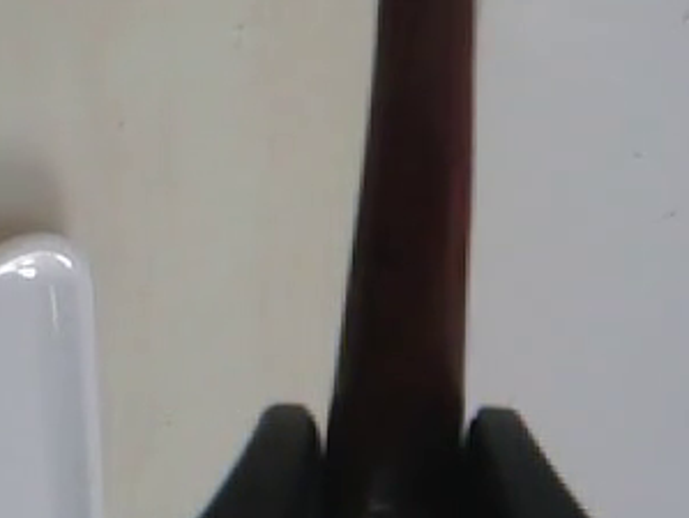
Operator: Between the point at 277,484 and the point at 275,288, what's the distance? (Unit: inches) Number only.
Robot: 16.9
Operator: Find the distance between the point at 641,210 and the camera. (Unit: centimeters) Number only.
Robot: 54.8
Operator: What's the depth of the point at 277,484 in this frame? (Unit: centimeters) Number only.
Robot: 9.9
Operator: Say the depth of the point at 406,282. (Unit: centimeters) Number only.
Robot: 10.9
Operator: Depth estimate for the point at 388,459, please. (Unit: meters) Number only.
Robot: 0.109
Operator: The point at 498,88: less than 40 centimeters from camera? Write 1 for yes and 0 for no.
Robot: 0
